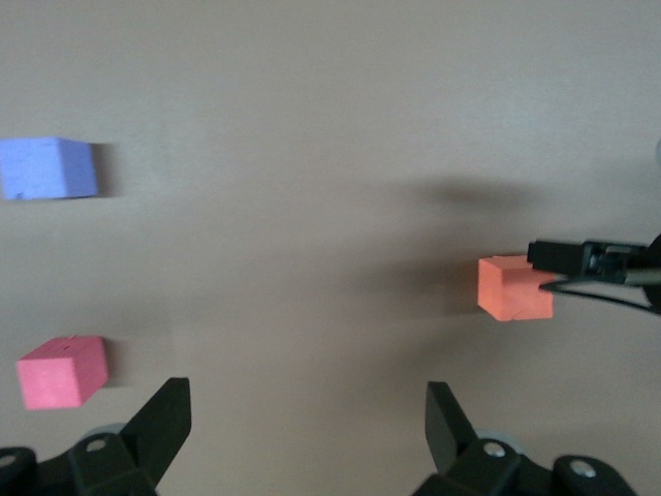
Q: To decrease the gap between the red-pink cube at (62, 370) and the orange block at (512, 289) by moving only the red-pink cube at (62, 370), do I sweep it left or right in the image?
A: right
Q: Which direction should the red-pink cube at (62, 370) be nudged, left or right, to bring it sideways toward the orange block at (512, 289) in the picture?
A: right
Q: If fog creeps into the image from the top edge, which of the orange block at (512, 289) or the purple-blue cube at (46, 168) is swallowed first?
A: the purple-blue cube
